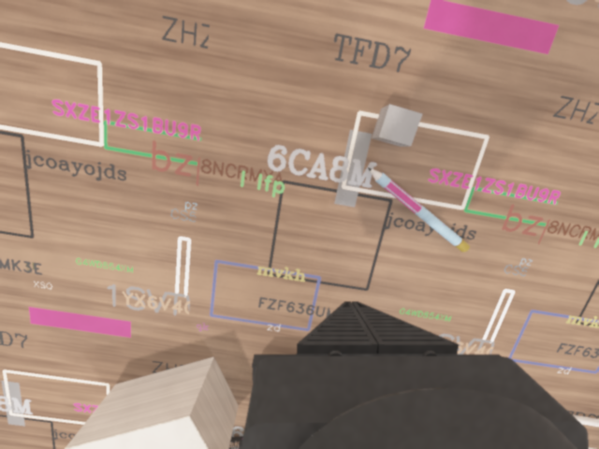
In the wrist view, the vertical jog that puts the tool tip in line with the block seen at column 397, row 125 is 10 centimetres up.
Only counting the approach direction, the block seen at column 397, row 125 is forward of the fingertip plane by 4 centimetres.
Before approaching the pen seen at column 419, row 210, the arm must first move 6 centimetres right and 5 centimetres up.
If you compare the block seen at column 164, row 412 and the surface at column 330, row 122, the one nearest the gripper jaws is the surface at column 330, row 122.
The surface at column 226, row 17 lies roughly 19 centimetres from the fingertips.
To point right at the surface at column 125, row 76, I need to shift 14 centimetres left and 13 centimetres up.
Seen from the wrist camera, the block seen at column 397, row 125 is offset from the fingertips by 3 centimetres right.
In the gripper's forward direction, the gap from the tips to the pen seen at column 419, row 210 measures 5 centimetres.
